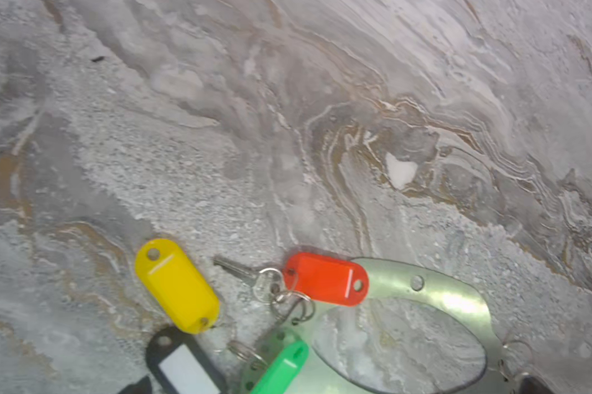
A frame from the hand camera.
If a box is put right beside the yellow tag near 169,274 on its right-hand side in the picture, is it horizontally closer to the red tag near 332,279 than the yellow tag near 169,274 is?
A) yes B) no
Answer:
A
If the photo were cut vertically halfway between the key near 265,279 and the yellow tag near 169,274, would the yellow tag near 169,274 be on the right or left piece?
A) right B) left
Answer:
B
